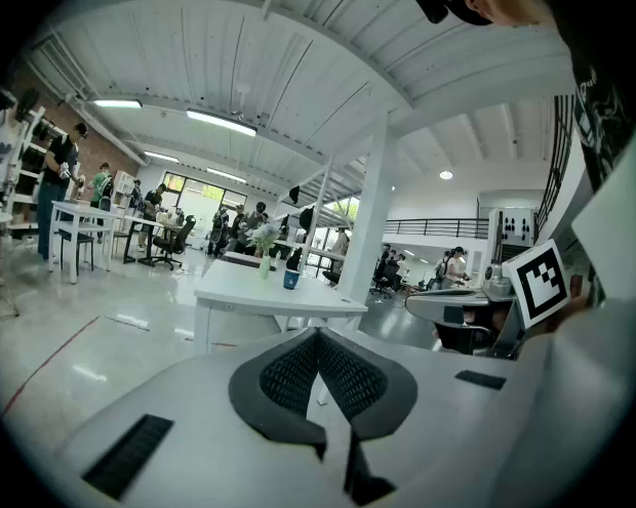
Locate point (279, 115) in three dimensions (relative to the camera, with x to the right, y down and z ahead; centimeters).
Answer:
(-64.4, -235.5, 205.8)

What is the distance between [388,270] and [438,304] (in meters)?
5.401

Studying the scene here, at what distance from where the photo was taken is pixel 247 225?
8.766ft

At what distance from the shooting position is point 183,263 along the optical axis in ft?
10.104

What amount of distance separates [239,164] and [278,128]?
2394 millimetres

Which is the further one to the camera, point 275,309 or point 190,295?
point 190,295

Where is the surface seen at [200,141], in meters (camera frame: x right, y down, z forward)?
(-3.160, -3.036, 3.020)

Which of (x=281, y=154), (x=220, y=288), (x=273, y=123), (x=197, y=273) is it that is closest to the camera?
(x=220, y=288)

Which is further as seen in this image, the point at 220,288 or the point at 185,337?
the point at 185,337

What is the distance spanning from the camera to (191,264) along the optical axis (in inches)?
127.96

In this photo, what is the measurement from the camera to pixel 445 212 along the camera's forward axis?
16.990 ft

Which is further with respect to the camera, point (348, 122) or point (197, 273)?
point (197, 273)

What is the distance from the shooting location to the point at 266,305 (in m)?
0.590

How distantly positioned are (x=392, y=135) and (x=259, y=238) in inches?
81.96

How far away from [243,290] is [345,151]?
2740 millimetres

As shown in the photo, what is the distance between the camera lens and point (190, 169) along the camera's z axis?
4.309 metres

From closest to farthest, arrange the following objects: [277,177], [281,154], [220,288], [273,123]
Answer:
[220,288] → [273,123] → [281,154] → [277,177]

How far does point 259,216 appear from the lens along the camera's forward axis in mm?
2806

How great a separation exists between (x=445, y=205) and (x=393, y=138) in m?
5.607

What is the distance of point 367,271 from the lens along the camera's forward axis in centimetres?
159.2

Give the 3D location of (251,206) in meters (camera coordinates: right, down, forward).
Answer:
(-2.401, -1.737, 5.252)

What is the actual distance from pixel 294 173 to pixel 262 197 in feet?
5.670

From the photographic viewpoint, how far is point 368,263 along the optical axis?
1588mm
